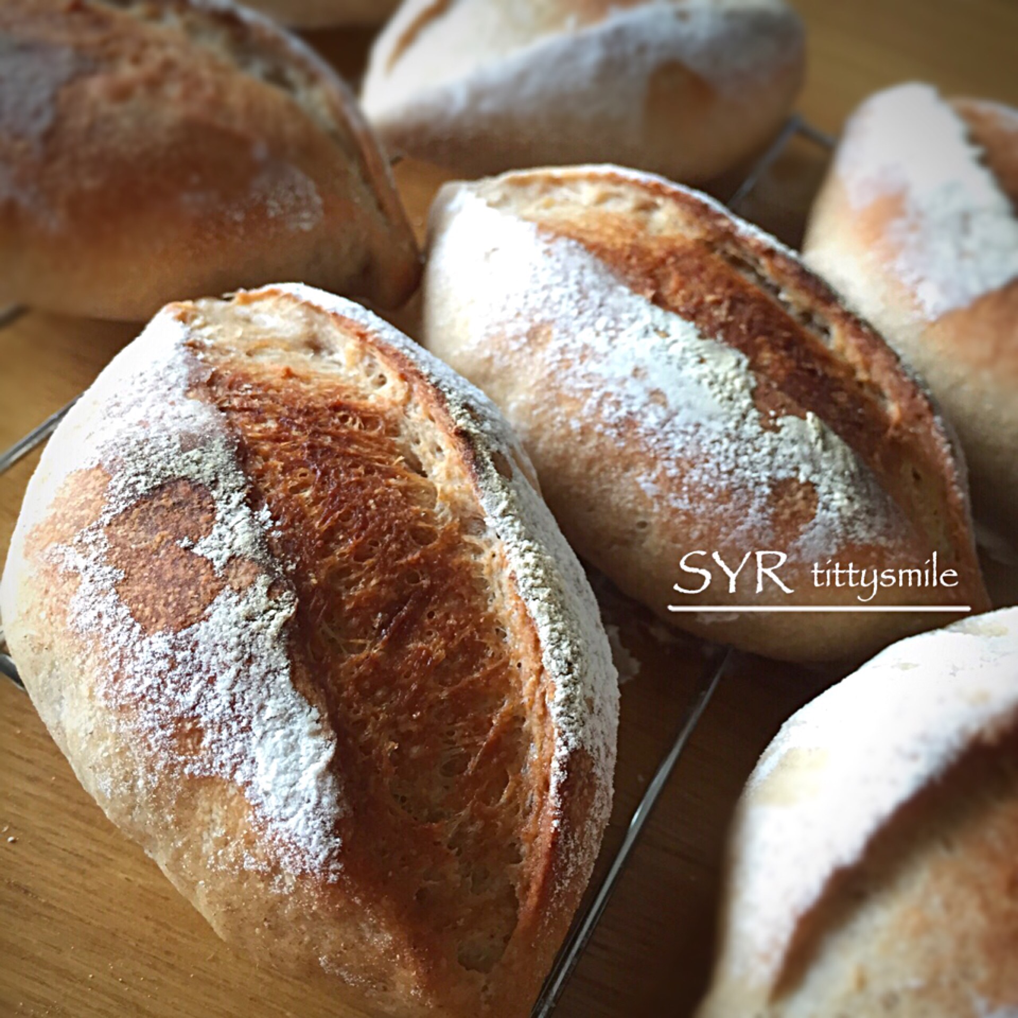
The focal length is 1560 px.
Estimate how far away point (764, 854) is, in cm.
21.9
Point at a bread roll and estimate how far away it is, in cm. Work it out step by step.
Location: (695, 403)
Opposite edges: (443, 191), (980, 607)
Apparent size = sqrt((980 - 443)^2 + (607 - 191)^2) = 679 px
Physical size: about 11.5 cm
Distance = focal length * physical size / apparent size = 1560 * 11.5 / 679 = 26.4 cm
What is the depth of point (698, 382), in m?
0.258
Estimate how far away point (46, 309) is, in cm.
28.3
